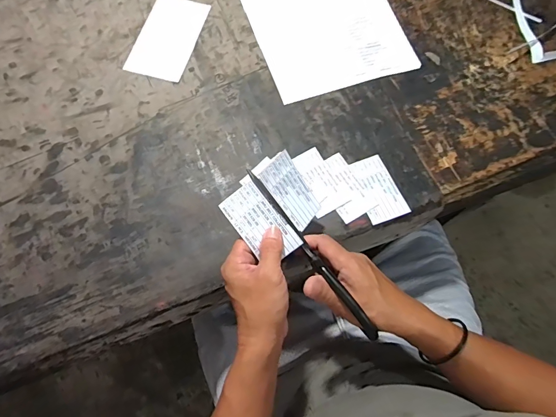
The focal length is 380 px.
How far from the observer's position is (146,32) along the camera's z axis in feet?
1.840

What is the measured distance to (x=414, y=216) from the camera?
50.7 centimetres

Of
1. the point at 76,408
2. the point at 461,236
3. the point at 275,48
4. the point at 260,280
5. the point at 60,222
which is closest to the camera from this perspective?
the point at 260,280

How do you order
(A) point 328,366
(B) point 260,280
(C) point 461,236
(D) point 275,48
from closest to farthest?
(B) point 260,280
(A) point 328,366
(D) point 275,48
(C) point 461,236

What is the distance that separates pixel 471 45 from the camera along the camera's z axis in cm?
59.6

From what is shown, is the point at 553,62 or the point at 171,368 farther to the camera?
the point at 171,368

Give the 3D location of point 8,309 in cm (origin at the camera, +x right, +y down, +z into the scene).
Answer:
(-32.2, 12.1, 43.0)

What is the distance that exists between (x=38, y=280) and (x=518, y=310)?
128.6cm

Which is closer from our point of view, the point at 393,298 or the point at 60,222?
the point at 393,298

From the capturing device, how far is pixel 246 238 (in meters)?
0.405

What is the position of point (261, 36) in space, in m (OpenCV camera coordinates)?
(-0.026, -0.270, 0.576)

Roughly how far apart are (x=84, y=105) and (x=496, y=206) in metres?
1.241

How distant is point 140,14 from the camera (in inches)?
22.44

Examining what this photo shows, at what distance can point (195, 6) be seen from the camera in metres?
0.581

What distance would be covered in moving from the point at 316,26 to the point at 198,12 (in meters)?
0.190

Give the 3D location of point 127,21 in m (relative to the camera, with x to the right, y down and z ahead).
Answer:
(-0.240, -0.297, 0.565)

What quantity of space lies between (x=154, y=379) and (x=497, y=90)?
1060 mm

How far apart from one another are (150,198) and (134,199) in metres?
0.021

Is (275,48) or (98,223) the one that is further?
(275,48)

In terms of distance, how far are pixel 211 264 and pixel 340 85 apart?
1.044 feet

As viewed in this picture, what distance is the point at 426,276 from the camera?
63.5 centimetres

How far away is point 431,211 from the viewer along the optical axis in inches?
20.34

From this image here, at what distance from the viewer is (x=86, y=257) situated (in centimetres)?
45.4
